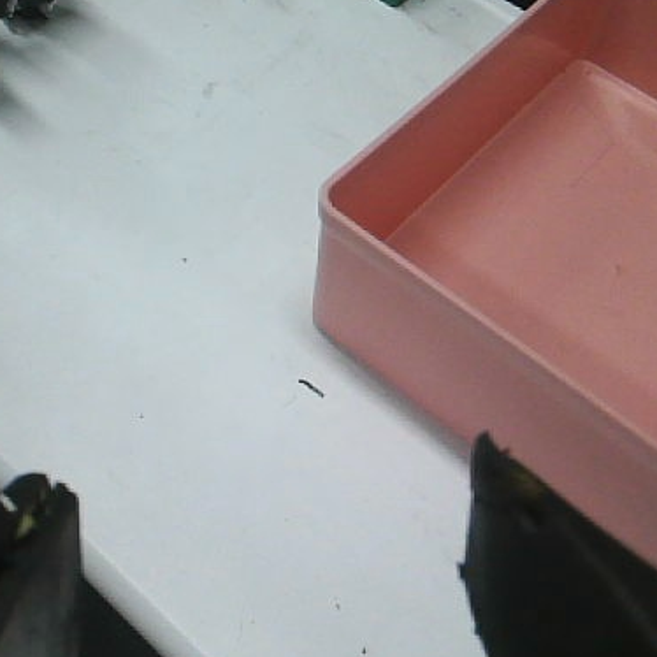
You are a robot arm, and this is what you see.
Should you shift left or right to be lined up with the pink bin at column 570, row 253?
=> right
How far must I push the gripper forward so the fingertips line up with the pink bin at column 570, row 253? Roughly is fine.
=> 38 centimeters
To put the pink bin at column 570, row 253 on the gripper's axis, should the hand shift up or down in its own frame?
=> down
